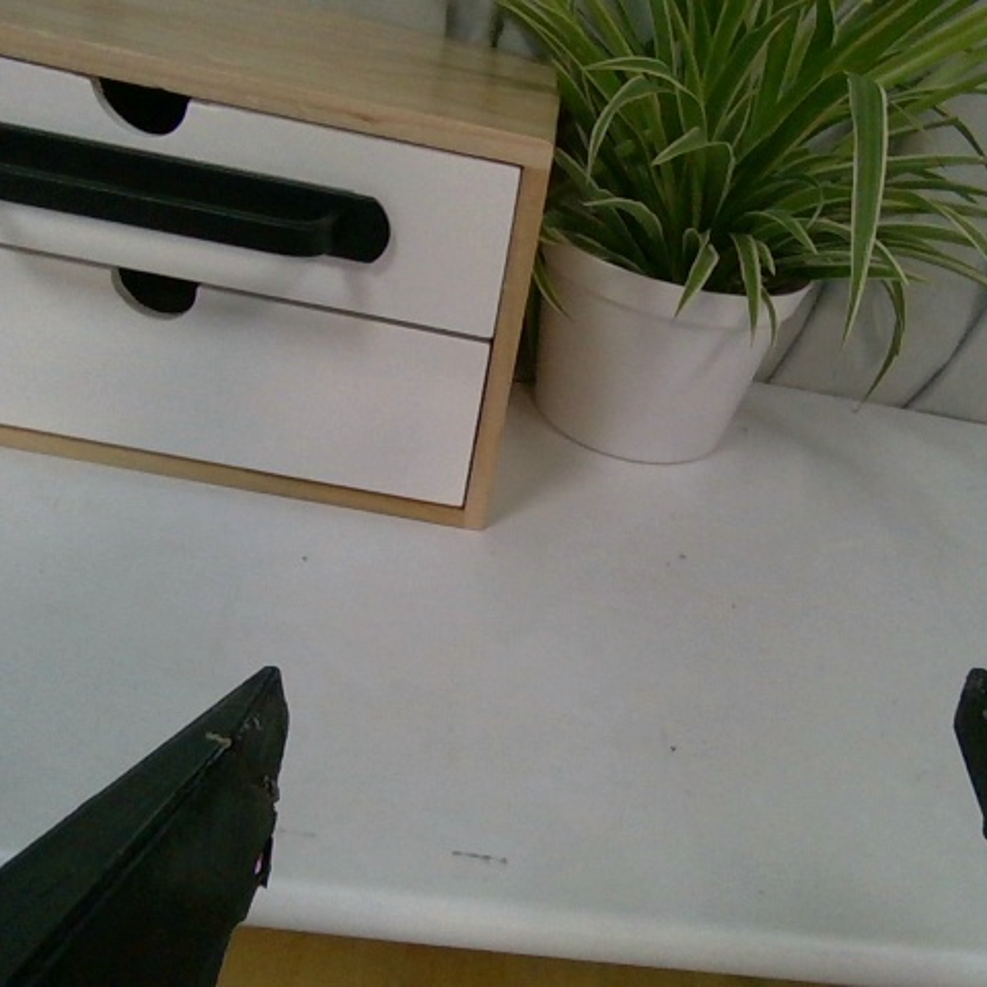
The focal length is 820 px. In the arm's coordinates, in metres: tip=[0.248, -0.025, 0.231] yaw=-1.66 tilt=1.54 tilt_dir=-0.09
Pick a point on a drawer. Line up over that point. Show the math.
Drawer: at (192, 198)
Where the gripper would land: below the image
Gap right in the image ≈ -0.150 m
Gap up in the image ≈ 0.277 m
Image right, in the arm's axes = (cos(yaw), sin(yaw)) = (cos(-1.66), sin(-1.66)) = (-0.089, -0.996)
Image up, in the arm's axes = (-sin(yaw), cos(yaw)) = (0.996, -0.089)
Move = gap right * image right + gap up * image up = -0.150 * (-0.089, -0.996) + 0.277 * (0.996, -0.089) = (0.289, 0.125) m
New position = tip + move = (0.248, -0.025) + (0.289, 0.125) = (0.537, 0.100) m
Distance to move = sqrt(0.289^2 + 0.125^2) = 0.315 m
Lined up before moving (within 0.02 m)? 0.315 >= 0.02, so no
